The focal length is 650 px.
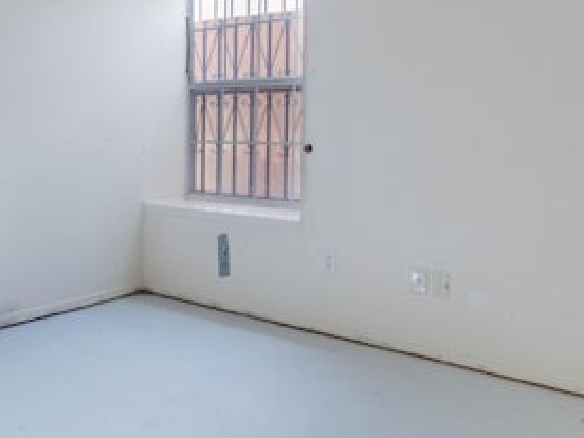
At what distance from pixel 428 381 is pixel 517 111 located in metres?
1.20

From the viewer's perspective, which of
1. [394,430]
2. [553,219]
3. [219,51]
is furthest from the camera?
[219,51]

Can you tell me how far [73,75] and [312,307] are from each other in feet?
6.02

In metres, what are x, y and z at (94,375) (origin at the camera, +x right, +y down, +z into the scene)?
(-0.85, 0.67, 2.78)

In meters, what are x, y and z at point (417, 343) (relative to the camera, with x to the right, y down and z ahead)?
(0.55, 0.56, 3.36)

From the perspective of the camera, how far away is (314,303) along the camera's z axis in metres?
3.59

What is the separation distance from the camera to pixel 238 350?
324 cm

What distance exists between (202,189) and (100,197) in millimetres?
817

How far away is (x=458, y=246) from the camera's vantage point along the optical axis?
10.6ft

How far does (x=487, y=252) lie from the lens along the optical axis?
3165 millimetres

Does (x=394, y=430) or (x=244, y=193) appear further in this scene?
(x=244, y=193)

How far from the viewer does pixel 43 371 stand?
277 centimetres

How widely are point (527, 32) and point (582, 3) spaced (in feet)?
0.72

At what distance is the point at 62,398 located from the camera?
2511 mm

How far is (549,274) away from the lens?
10.0 feet

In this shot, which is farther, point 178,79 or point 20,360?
point 178,79

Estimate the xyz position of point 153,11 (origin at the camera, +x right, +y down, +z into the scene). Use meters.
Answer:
(-0.88, -1.33, 4.02)

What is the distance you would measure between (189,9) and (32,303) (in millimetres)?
2196

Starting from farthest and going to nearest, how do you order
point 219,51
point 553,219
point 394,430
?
point 219,51 > point 553,219 > point 394,430

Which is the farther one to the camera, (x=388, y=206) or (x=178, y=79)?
(x=178, y=79)

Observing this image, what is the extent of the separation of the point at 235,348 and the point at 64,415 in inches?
41.5

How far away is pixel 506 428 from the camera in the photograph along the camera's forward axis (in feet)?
8.72

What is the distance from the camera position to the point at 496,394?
9.76ft
